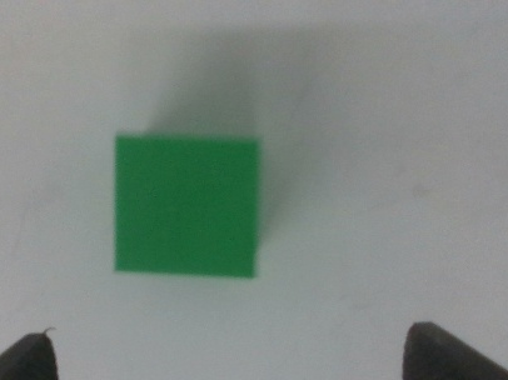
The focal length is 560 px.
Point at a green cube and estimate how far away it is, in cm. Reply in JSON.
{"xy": [188, 176], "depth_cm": 18.7}
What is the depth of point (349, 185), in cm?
23.7
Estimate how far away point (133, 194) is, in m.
0.189
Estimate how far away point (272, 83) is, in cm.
23.3
